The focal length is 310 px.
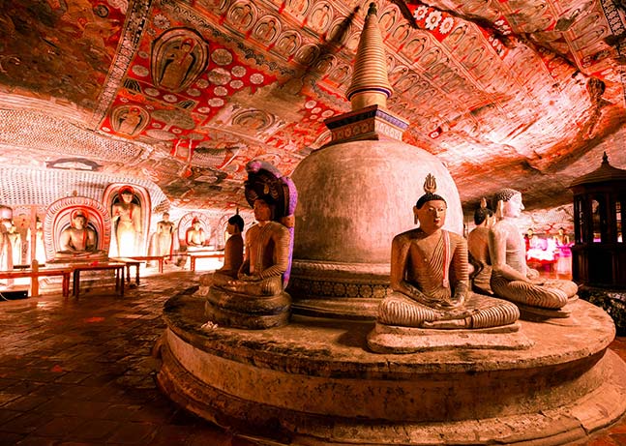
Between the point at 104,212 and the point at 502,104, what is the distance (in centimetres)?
1242

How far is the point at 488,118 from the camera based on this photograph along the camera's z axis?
386 inches

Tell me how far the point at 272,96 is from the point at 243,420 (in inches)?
276

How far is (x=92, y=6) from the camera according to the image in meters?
4.86

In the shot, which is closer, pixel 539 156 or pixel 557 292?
pixel 557 292

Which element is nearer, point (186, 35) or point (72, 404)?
point (72, 404)

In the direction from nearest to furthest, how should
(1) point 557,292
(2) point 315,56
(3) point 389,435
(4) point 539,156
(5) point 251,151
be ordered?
(3) point 389,435, (1) point 557,292, (2) point 315,56, (5) point 251,151, (4) point 539,156

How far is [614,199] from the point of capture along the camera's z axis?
19.9ft

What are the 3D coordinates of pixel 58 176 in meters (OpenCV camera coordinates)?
(-7.09, -1.29, 8.63)

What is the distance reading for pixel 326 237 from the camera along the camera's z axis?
144 inches

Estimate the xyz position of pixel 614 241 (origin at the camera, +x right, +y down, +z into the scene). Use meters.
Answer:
(5.77, 0.35, 5.91)

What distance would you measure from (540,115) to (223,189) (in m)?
11.0

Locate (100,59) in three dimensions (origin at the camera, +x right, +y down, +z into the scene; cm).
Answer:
(-393, -302, 572)

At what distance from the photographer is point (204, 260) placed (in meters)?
13.9

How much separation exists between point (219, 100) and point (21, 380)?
6283mm

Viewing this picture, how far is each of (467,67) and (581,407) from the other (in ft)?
25.5

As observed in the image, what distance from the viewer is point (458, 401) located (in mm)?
2012

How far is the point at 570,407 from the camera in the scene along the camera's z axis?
2.20m

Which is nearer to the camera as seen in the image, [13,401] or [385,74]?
[13,401]

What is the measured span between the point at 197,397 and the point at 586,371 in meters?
3.02

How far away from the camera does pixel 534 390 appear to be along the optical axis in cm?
212

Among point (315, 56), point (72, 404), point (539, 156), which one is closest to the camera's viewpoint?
point (72, 404)

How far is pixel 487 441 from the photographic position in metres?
1.89
